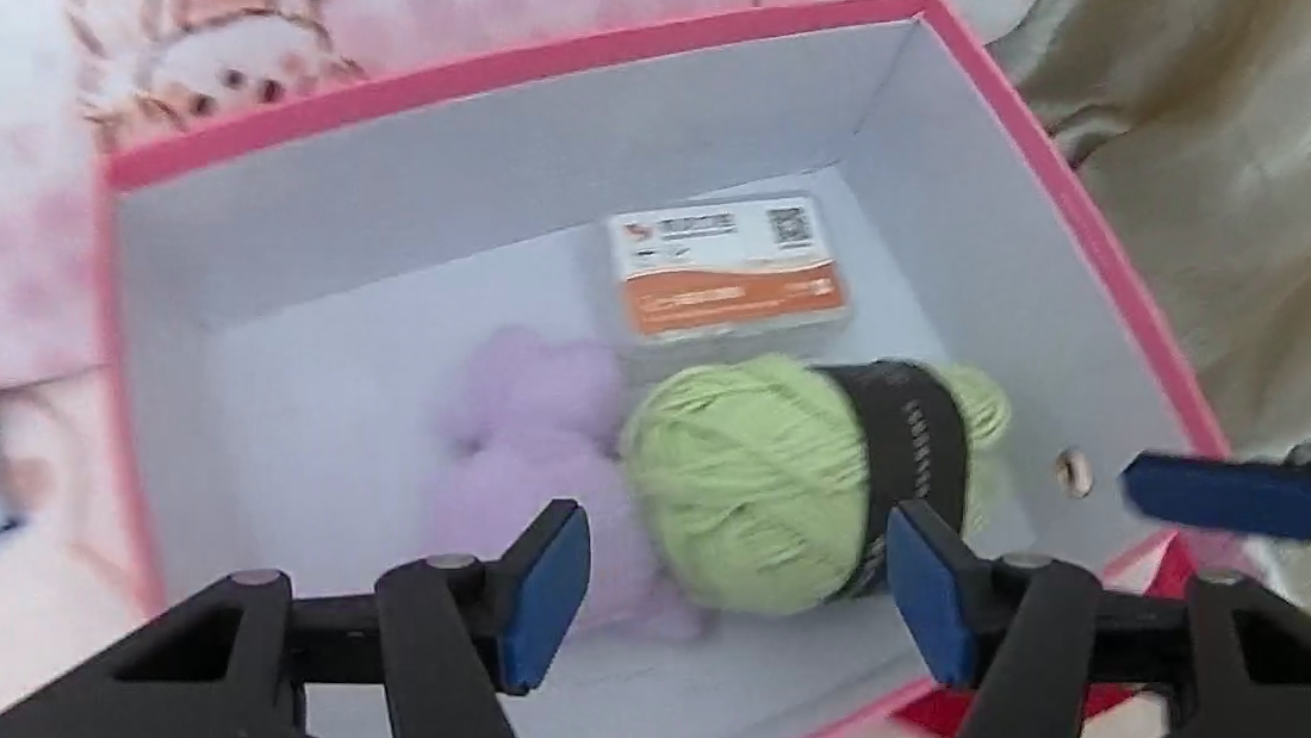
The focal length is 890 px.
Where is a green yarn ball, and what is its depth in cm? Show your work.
Position in the image: (745, 461)
Endpoints: (729, 365), (771, 614)
Size in the image = √((771 - 729)² + (614 - 365)²) = 253 px
True size ≈ 7.4 cm
Distance from the camera = focal length · true size / size in the image = 890 · 7.4 / 253 = 26.0 cm
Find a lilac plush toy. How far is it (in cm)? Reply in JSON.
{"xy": [533, 419], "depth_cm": 27.0}
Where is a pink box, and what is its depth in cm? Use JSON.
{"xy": [308, 262], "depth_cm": 28.5}
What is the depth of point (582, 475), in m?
0.262
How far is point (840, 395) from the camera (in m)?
0.255
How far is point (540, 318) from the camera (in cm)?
32.2
